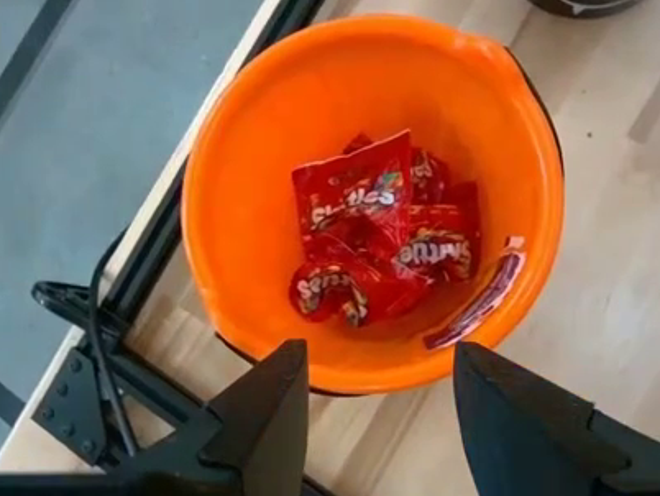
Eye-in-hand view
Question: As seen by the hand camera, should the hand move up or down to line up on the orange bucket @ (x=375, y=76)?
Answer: up

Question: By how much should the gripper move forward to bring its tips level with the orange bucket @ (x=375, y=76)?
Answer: roughly 18.8 cm

